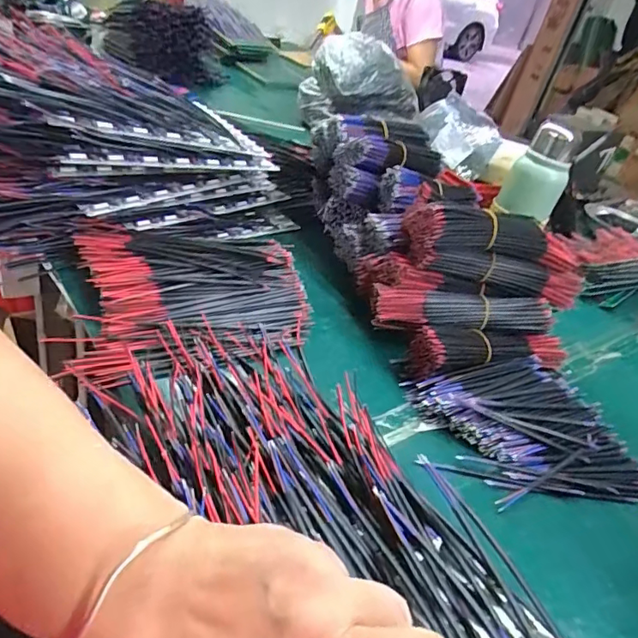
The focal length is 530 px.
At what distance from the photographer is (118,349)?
0.44m

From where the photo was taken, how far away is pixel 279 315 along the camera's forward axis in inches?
20.53

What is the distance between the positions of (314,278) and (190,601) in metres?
0.41

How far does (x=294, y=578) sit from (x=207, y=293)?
34.0cm

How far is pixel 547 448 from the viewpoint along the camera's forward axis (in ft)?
1.52

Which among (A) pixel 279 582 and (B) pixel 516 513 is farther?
(B) pixel 516 513

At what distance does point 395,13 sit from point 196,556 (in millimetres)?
1795

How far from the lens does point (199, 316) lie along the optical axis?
48.3cm

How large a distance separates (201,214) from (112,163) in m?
0.11

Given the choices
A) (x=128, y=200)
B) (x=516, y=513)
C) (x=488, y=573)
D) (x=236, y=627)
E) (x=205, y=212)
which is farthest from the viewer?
(x=205, y=212)

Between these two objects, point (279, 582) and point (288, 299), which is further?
point (288, 299)

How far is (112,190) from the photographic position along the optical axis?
0.53 meters

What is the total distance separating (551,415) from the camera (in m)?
0.49

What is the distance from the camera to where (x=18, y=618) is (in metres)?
0.21

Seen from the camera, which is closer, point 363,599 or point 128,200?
point 363,599

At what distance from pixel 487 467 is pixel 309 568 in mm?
274

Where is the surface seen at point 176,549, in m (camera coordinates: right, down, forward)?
(-0.057, 0.092, 0.211)

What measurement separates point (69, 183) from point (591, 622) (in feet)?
1.84

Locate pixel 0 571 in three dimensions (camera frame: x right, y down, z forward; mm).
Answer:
(-125, 99, 207)

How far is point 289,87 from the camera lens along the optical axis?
1.37m

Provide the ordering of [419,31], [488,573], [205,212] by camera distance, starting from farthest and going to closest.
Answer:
1. [419,31]
2. [205,212]
3. [488,573]

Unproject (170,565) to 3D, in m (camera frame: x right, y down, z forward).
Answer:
(-0.058, 0.096, 0.205)

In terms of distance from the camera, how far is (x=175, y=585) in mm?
201
